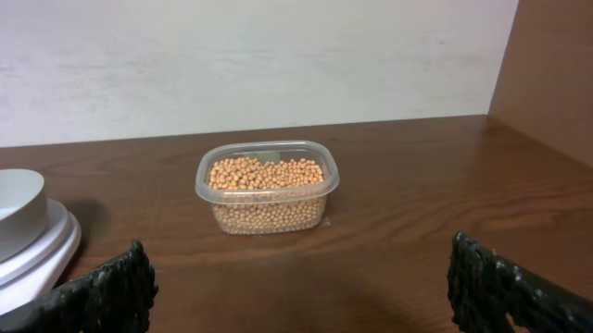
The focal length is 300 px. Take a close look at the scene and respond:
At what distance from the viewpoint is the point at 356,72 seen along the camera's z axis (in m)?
0.61

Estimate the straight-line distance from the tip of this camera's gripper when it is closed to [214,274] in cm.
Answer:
24.0

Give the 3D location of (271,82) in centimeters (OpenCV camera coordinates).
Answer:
(-4.4, -16.1, 58.8)

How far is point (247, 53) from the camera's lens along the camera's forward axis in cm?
55.4

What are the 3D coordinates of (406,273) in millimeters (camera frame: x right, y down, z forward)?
(116, 111, 307)

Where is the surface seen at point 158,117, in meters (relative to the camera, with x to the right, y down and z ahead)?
(-0.261, -0.091, 0.581)

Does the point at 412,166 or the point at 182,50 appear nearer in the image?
the point at 412,166

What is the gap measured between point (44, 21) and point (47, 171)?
0.789 ft

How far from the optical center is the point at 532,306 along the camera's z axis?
60 millimetres

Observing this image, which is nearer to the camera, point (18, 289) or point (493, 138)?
point (18, 289)

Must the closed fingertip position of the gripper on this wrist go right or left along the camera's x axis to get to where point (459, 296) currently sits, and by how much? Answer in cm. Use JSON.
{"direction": "right", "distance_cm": 4.7}

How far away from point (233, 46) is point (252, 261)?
39.3 cm

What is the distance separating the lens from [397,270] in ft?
1.02

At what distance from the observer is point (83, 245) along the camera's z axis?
34.2 centimetres

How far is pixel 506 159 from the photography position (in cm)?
51.5

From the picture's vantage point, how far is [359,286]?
11.55 inches

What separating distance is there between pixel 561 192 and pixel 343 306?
1.266 ft

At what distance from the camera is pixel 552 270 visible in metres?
0.31

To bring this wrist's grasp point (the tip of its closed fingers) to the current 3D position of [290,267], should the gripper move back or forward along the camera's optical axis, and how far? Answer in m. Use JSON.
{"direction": "forward", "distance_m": 0.220}

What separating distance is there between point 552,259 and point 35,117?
80.2 centimetres

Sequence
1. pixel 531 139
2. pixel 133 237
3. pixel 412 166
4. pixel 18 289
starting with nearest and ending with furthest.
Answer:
pixel 18 289 → pixel 133 237 → pixel 412 166 → pixel 531 139

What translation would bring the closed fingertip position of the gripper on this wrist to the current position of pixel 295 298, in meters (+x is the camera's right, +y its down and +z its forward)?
(0.002, 0.091, 0.188)

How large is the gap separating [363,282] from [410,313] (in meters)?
0.05

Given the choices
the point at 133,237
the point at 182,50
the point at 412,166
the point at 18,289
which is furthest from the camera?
the point at 182,50

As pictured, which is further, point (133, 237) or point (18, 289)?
point (133, 237)

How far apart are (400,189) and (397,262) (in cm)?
14.6

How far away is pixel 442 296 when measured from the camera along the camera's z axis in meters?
0.28
